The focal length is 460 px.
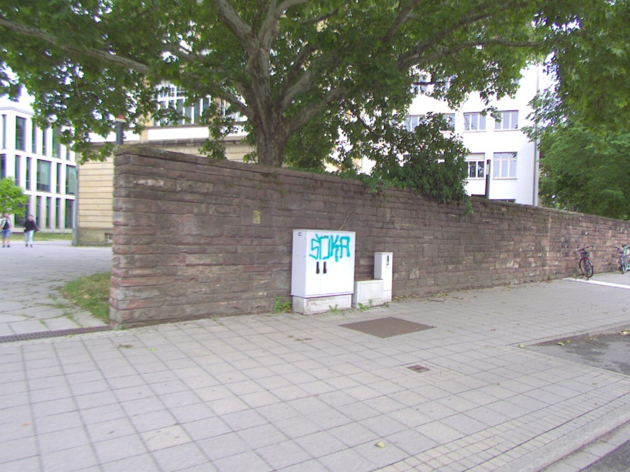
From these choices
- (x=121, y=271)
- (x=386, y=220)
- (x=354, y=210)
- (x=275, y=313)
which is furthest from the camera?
(x=386, y=220)

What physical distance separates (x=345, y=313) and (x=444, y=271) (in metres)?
4.24

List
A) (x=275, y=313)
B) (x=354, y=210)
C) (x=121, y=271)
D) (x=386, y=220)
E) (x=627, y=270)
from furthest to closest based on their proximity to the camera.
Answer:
(x=627, y=270), (x=386, y=220), (x=354, y=210), (x=275, y=313), (x=121, y=271)

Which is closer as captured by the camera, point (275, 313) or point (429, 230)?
point (275, 313)

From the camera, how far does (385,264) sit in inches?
356

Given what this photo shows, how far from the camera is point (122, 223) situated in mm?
6060

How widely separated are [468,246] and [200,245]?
24.1 ft

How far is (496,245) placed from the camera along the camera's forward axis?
1258 cm

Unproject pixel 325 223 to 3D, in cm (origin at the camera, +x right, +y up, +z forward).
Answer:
(19, 22, 839)

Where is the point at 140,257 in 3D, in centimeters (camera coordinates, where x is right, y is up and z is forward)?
(-233, -27, 621)

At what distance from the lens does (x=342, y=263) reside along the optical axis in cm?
810

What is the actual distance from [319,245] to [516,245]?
8.09 metres

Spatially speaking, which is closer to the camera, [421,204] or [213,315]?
[213,315]

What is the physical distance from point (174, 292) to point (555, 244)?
13299 millimetres

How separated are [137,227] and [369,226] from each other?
4.59 metres

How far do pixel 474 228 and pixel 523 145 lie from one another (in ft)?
87.4

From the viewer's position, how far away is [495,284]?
41.1ft

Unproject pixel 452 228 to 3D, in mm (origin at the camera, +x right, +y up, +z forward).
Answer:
(3304, 166, 11164)

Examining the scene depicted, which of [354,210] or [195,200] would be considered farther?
[354,210]

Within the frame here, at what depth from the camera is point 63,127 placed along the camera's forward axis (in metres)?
14.6

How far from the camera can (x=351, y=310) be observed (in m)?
7.94

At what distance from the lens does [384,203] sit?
31.1 feet

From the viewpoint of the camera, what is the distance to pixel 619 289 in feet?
43.6
